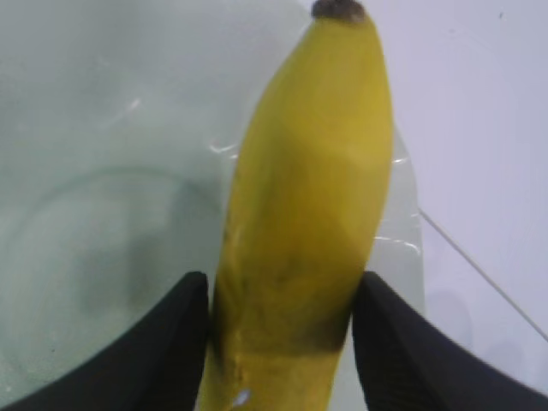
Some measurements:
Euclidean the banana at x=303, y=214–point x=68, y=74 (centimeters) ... 9.6
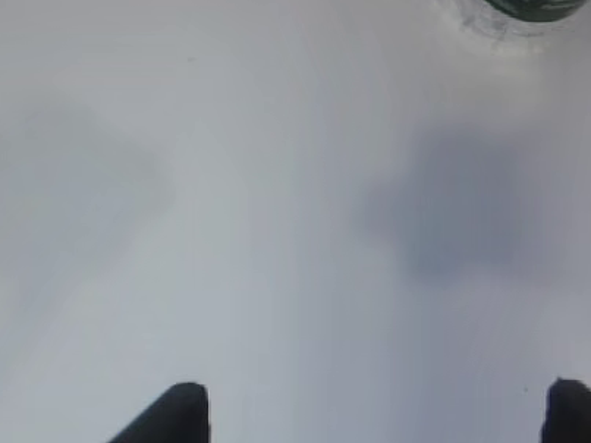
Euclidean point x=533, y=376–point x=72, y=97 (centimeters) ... 22.2
